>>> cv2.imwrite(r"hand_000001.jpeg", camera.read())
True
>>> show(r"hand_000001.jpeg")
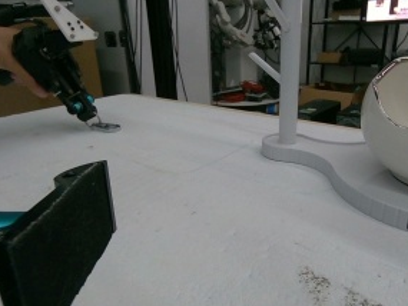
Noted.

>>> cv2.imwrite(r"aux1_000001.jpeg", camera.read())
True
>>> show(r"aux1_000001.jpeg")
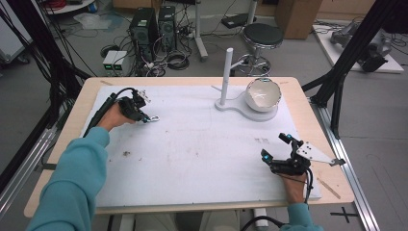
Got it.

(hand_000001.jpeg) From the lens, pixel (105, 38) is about 93.1 inches away.
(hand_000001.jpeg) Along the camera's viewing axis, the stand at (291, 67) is 12.6 inches out.
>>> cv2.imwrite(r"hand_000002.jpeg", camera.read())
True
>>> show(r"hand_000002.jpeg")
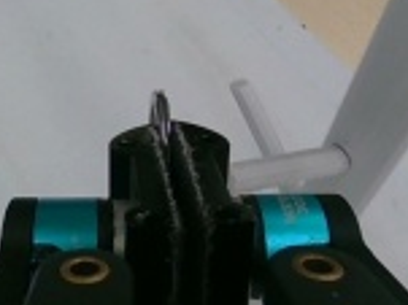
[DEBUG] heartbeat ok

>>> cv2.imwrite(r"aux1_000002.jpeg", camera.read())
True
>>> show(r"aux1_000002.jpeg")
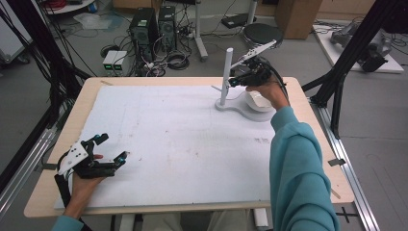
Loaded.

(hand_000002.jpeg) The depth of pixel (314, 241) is 3.5 inches.
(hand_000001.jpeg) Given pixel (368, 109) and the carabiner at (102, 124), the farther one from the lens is the carabiner at (102, 124).
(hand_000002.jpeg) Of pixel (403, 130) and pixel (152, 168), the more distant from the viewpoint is pixel (403, 130).
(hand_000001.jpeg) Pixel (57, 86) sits 17.6 inches from the camera.
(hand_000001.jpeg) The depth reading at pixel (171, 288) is 7.0 inches.
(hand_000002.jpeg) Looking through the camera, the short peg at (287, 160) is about 5.9 inches away.
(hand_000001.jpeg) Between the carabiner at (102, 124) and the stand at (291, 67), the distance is 12.1 inches.
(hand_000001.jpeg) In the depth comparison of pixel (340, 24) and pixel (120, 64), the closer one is pixel (120, 64).
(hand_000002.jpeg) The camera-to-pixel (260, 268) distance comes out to 3.4 inches.
